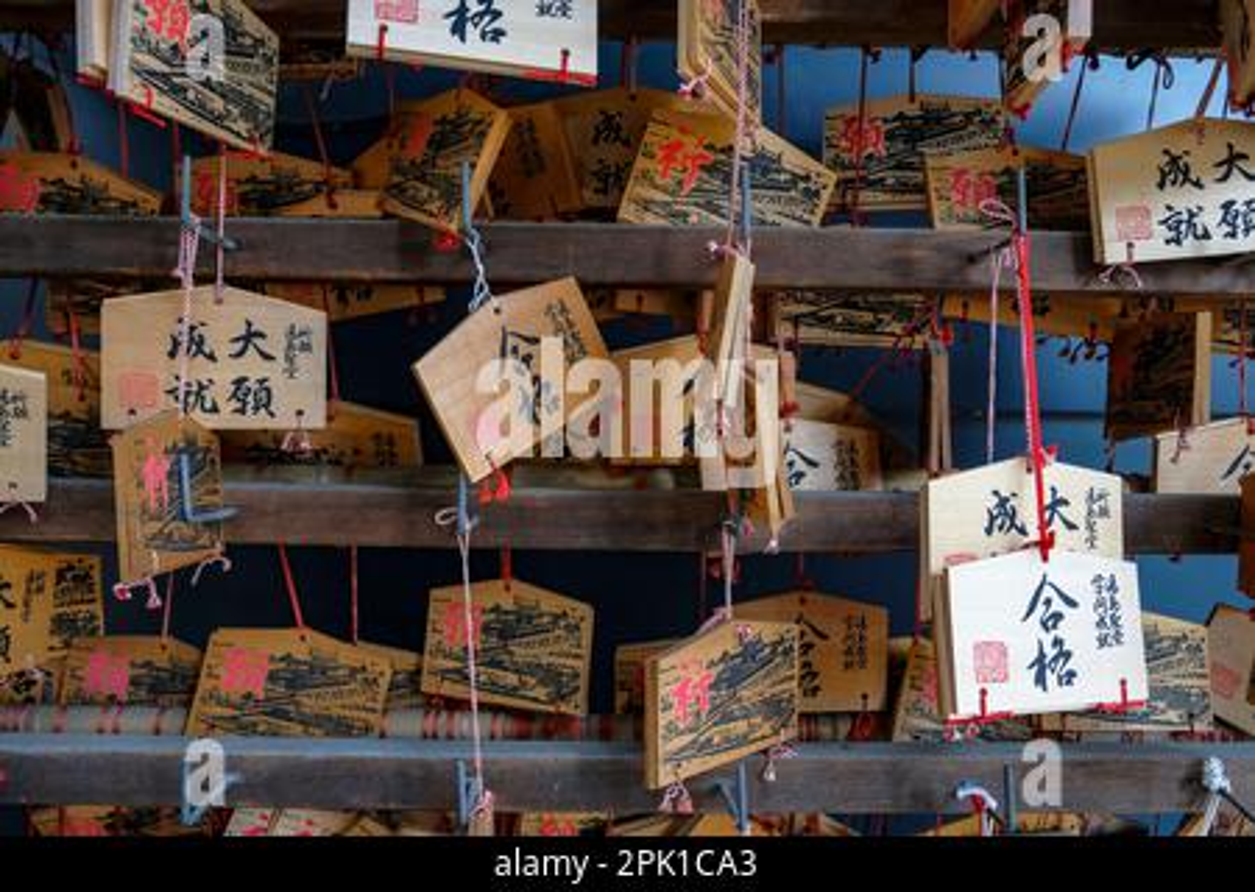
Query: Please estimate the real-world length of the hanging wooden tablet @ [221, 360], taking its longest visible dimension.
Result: 143 millimetres
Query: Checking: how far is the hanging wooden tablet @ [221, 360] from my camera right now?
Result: 1110 millimetres
